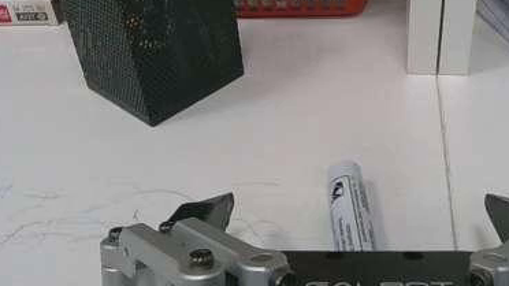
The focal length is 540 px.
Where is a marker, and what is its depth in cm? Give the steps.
Location: (348, 214)
Endpoints: (330, 209), (373, 204)
Size in pixels = sqrt((373 - 330)**2 + (209 - 204)**2) = 43 px
True size ~ 1.9 cm
Depth = focal length * true size / size in pixels = 540 * 1.9 / 43 = 23.9 cm
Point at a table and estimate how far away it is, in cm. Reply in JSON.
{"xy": [69, 188], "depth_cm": 26.3}
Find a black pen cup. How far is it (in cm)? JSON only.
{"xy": [156, 11], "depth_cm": 28.3}
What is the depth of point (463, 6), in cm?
31.2
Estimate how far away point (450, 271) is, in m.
0.133
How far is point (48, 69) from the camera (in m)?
0.360
